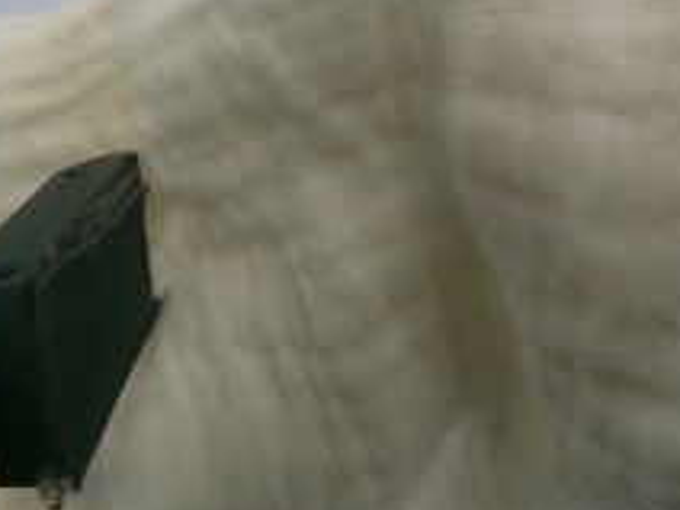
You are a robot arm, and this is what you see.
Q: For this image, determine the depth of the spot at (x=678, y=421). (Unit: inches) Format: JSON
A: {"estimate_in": 3.2}
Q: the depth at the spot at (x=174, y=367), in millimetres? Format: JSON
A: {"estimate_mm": 116}
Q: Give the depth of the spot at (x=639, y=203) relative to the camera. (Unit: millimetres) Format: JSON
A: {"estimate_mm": 78}
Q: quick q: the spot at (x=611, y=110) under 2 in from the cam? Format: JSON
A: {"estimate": false}
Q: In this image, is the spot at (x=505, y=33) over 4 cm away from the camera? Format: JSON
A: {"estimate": true}
